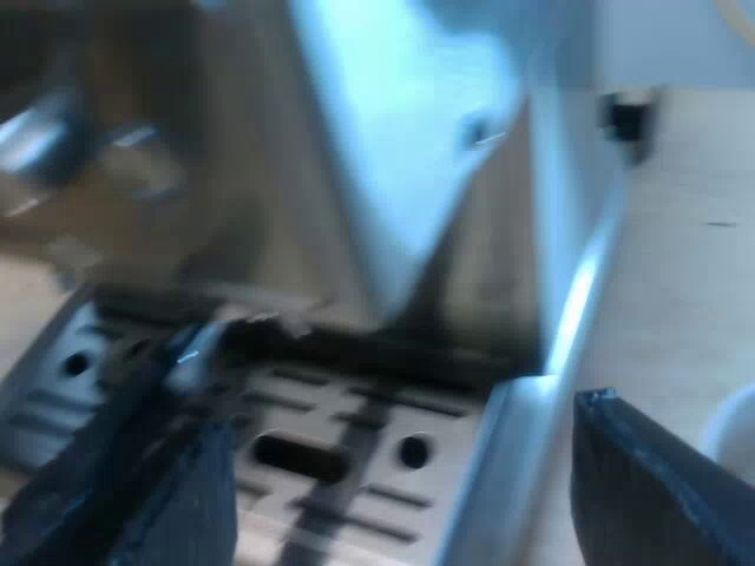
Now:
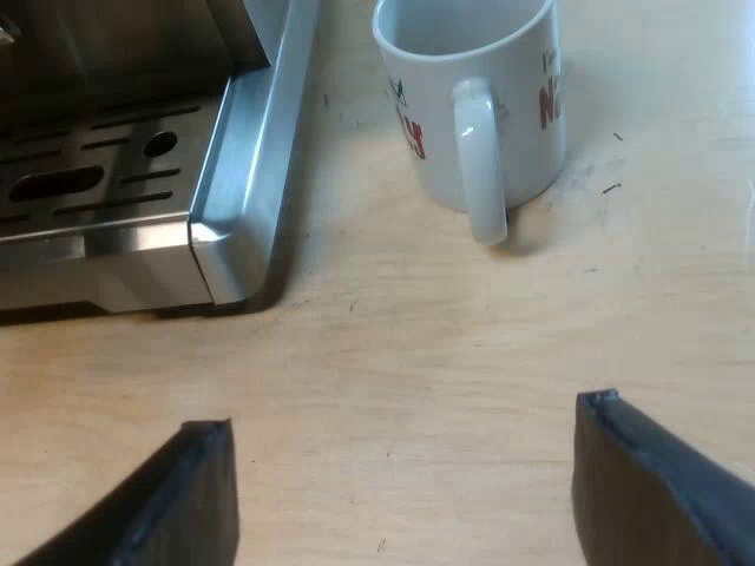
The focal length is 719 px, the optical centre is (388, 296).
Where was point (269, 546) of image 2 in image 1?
out of view
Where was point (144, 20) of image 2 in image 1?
[430, 306]
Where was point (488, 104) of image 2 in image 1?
out of view
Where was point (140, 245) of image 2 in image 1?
out of view
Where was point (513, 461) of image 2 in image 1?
out of view
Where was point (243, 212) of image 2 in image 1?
out of view
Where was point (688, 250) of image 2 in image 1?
out of view
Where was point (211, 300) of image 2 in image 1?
out of view
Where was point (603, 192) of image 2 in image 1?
out of view
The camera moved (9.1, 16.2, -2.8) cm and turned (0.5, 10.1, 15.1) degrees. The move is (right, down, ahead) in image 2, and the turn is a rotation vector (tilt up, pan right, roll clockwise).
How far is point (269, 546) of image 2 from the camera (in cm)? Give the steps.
Match in image 1: out of view, so can't triangulate
Depth by eye: about 29.3 cm
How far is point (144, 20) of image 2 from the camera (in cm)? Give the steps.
Match in image 1: (430, 306)
Lens distortion: small
With the camera's turn undone = (430, 306) rotated by (-0.5, -10.1, -15.1) degrees = (306, 318)
Shift in y = 318 - 20 = 298 px
Pixels from centre = 318 - 296 = 22 px
Depth = (focal length * move down - pixels from centre * move ahead) / shift = (719 * 16.2 - 22 * (-2.8)) / 298 = (11647.8 - (-61.6)) / 298 = 11709.4 / 298 = 39.3 cm
